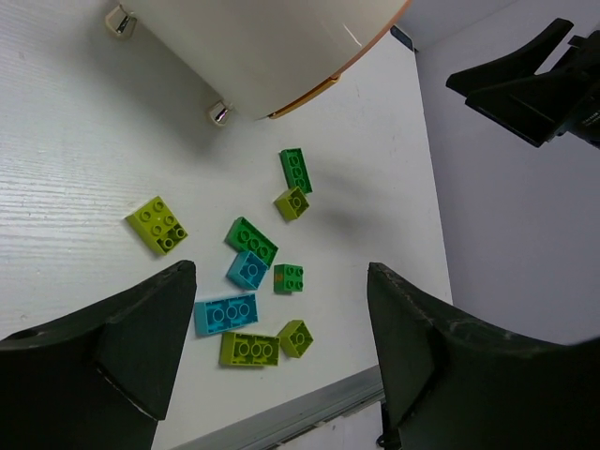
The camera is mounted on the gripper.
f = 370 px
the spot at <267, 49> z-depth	11.0 inches.
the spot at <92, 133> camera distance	12.9 inches.
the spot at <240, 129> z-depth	17.8 inches.
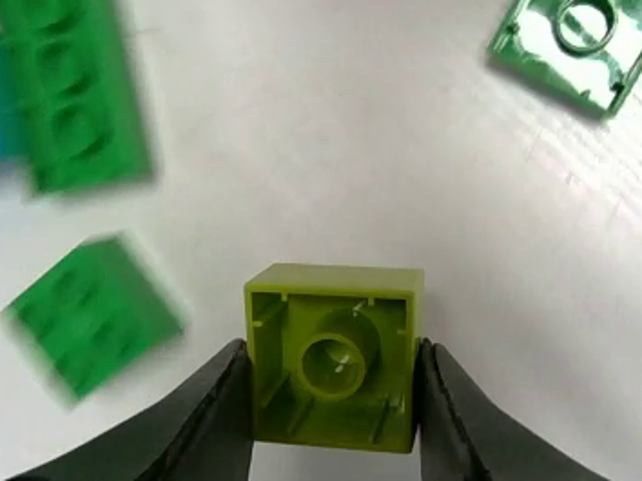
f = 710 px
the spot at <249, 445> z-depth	5.3 inches.
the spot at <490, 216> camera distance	6.8 inches.
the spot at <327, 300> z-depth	5.3 inches.
